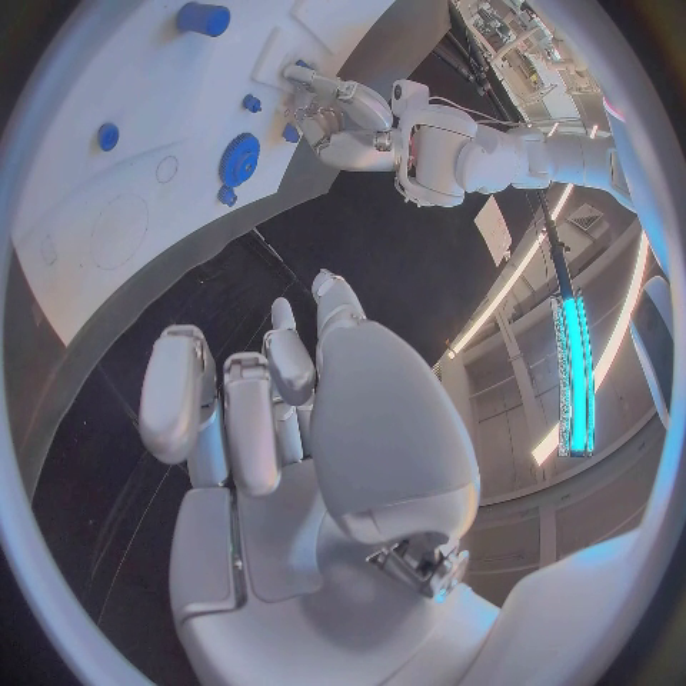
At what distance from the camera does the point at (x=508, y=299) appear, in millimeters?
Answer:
2358 mm
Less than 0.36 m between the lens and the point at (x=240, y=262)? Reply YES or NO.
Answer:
NO
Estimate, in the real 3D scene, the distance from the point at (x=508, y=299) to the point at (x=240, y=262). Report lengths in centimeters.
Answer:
358 cm
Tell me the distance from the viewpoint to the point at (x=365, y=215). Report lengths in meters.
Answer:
0.90 m
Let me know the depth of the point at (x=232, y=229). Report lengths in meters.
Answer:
0.30 m
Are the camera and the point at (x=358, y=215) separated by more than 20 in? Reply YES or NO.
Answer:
YES
